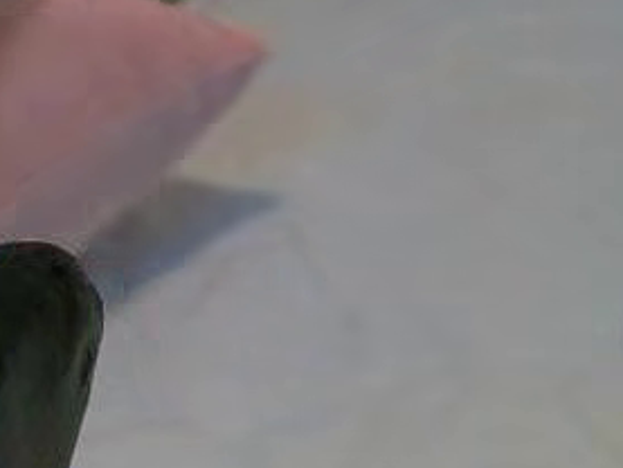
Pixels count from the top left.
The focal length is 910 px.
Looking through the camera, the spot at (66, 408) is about 9.5 centimetres away.
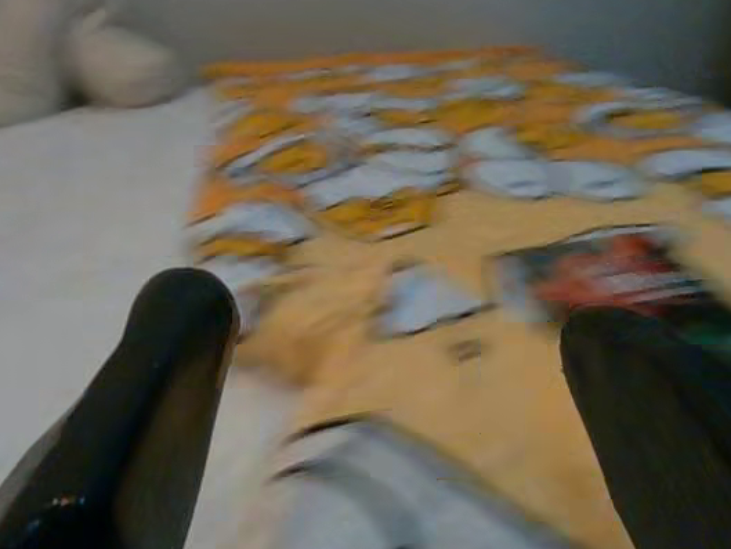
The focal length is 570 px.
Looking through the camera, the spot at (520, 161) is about 72.2 centimetres away.
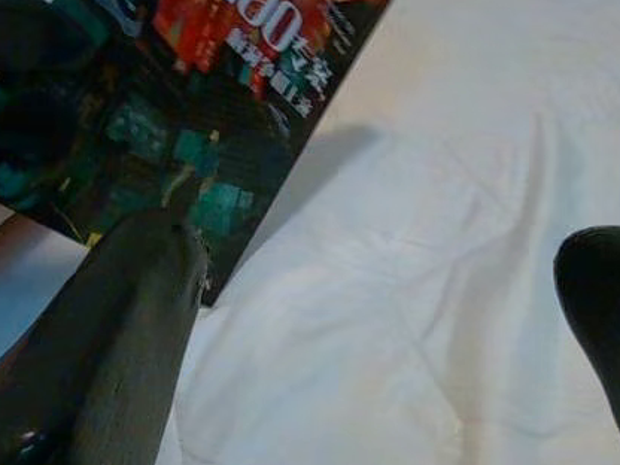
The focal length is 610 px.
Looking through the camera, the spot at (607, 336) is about 8.7 centimetres away.
